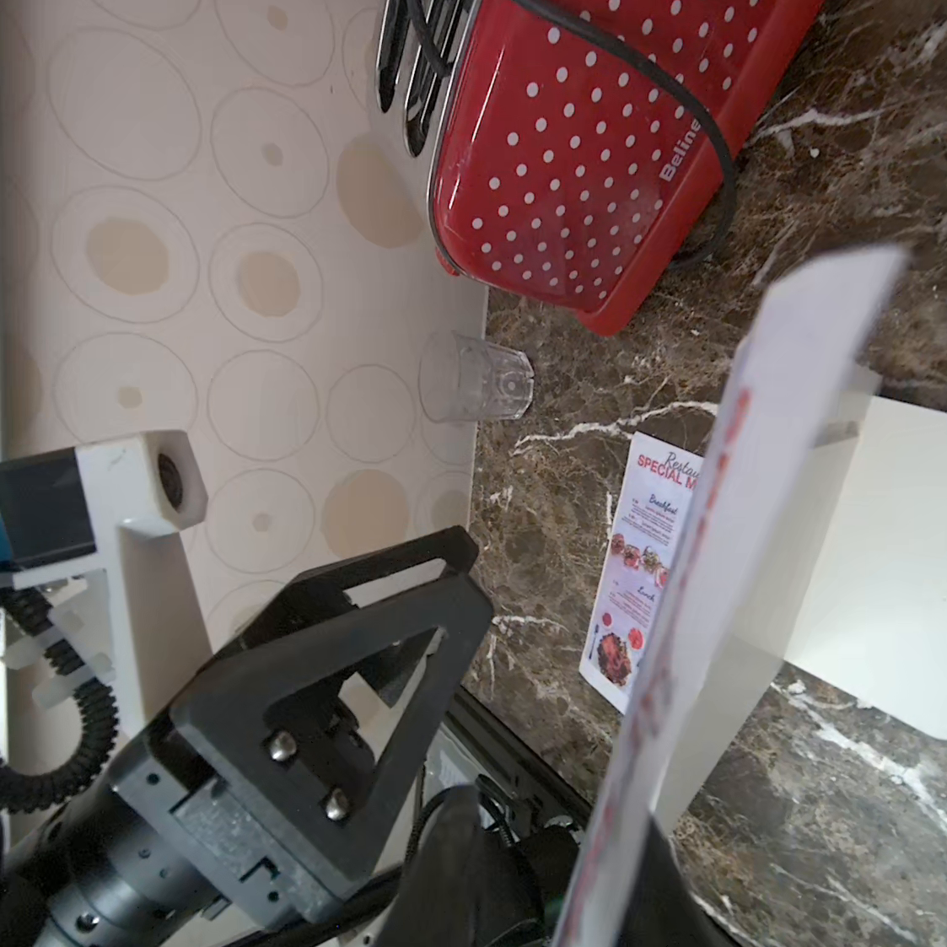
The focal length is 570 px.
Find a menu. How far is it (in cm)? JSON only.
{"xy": [659, 472], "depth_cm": 43.6}
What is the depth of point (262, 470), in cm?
58.5
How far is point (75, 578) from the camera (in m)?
0.171
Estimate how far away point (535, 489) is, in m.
0.560
